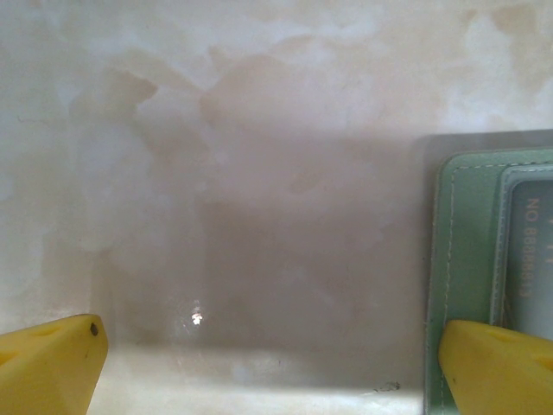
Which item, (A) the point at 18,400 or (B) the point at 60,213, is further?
(B) the point at 60,213

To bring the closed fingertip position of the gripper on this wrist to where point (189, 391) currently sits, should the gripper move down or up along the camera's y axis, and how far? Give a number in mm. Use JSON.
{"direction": "down", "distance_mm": 20}

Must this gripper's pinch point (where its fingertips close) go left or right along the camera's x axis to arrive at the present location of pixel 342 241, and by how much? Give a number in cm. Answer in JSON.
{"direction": "right", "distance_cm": 1.9}

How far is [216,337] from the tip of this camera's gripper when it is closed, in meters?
0.02

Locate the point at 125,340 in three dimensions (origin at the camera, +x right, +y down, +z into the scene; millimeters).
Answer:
(-43, 39, 100)

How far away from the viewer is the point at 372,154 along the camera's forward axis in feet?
0.29

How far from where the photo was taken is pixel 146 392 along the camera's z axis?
103 mm

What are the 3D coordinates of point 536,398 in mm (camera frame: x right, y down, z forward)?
(49, 35, 62)

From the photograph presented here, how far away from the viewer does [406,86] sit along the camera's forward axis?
8.5 cm

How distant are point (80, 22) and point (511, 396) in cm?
13.1

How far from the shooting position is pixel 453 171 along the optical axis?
84mm

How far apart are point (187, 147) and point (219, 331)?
5.3 centimetres

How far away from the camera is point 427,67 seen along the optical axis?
0.08 meters

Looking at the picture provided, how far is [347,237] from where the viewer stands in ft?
0.30

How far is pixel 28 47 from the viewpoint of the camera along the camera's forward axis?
0.288 feet

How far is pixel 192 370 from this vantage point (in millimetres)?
101

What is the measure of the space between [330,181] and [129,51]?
62 mm

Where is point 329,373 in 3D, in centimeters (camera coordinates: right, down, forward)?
(1.7, 4.8, 9.9)

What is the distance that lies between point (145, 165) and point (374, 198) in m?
0.06

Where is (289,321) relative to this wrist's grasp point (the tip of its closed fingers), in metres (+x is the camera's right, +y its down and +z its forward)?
(0.004, -0.003, 0.003)

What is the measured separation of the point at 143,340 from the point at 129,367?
0.035 feet

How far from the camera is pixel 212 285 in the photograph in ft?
0.32

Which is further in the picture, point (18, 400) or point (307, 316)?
point (307, 316)

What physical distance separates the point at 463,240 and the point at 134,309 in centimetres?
9.2
